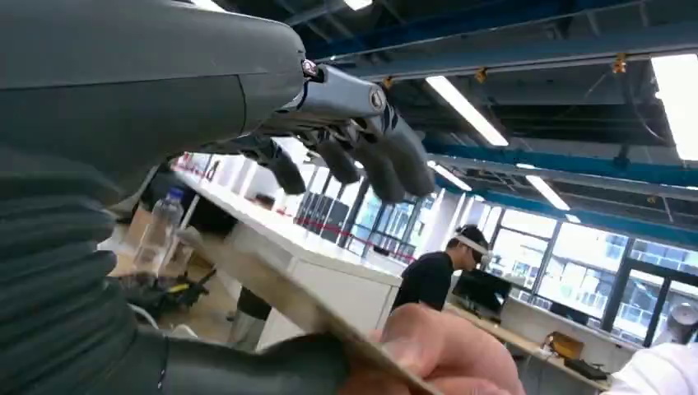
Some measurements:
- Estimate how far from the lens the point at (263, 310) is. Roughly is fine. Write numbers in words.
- Fifty-seven centimetres.
